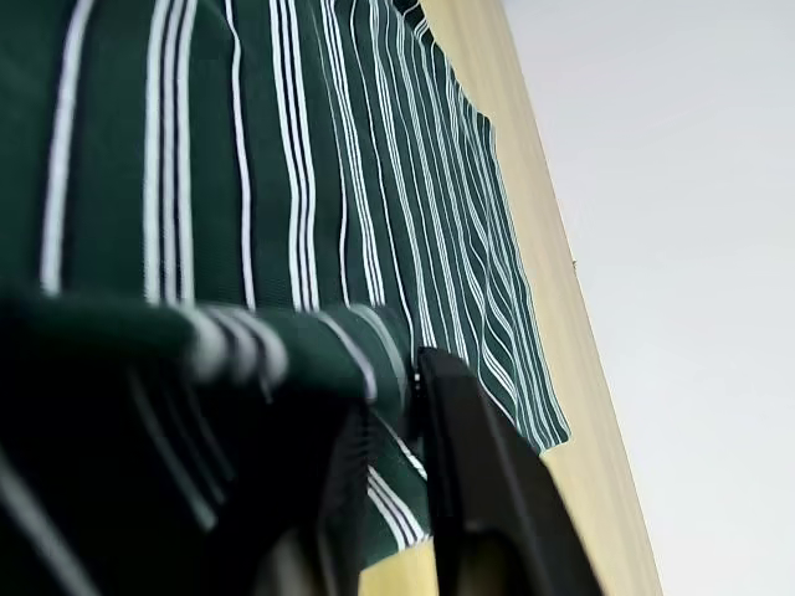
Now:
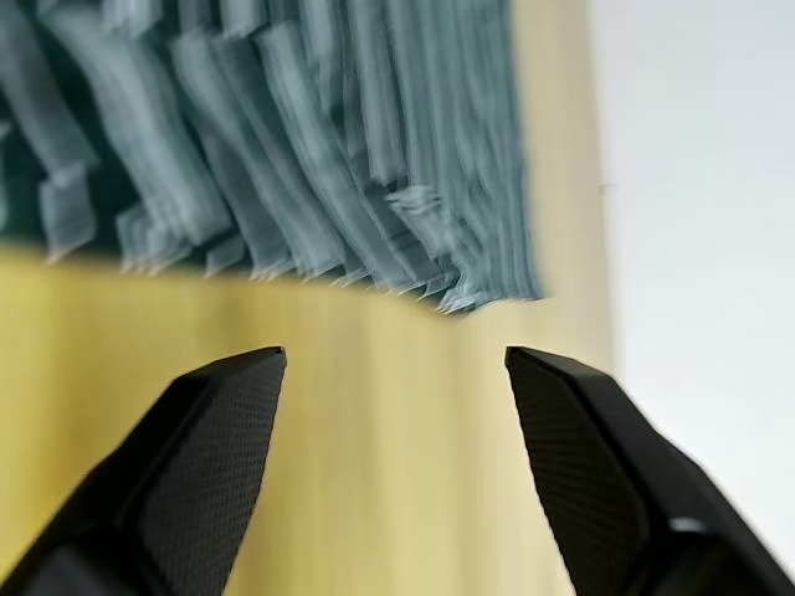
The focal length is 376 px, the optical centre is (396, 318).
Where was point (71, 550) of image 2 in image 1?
on the gripper
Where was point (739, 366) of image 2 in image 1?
[744, 451]
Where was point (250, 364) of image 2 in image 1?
on the gripper
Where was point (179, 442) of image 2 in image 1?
on the gripper
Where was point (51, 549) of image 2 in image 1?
on the gripper
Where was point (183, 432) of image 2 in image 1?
on the gripper
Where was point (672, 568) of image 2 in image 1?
on the gripper
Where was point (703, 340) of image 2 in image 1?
[700, 427]
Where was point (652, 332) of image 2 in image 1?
[646, 423]
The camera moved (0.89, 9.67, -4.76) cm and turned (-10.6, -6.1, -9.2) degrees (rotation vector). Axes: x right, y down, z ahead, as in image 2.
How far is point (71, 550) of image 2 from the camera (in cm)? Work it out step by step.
In image 1: it moves with the camera, so can't triangulate
Depth ≈ 4.7 cm
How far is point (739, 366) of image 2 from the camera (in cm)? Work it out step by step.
In image 1: (744, 451)
Lens distortion: small
Without the rotation = (744, 451) rotated by (10.6, 6.1, 9.2) degrees = (778, 445)
Parallax in y = 445 - 366 = 79 px
Pixels from centre = 445 - 318 = 127 px
Depth = (focal length · move down - pixels from centre · move ahead) / parallax = (376 · 9.67 - 127 · (-4.76)) / 79 = (3635.92 - (-604.52)) / 79 = 4240.44 / 79 = 53.7 cm
